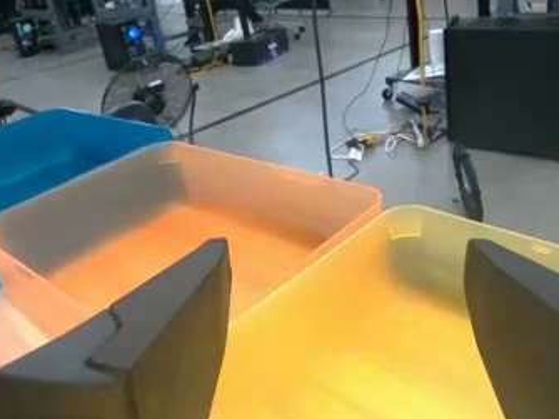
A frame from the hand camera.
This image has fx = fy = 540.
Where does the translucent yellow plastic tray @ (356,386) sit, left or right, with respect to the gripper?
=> right
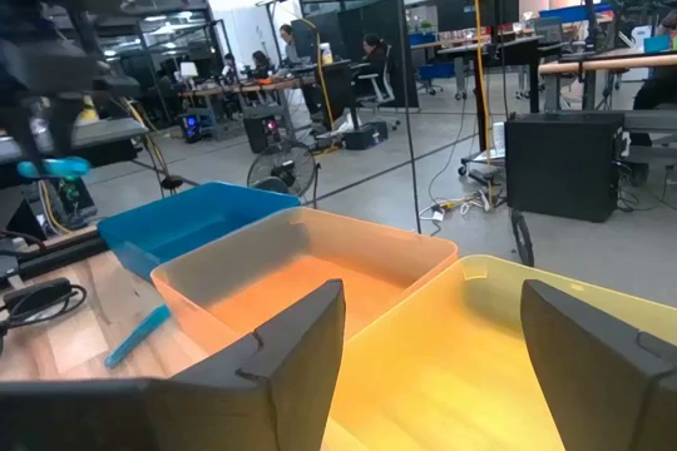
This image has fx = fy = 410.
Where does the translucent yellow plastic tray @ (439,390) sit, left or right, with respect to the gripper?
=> right
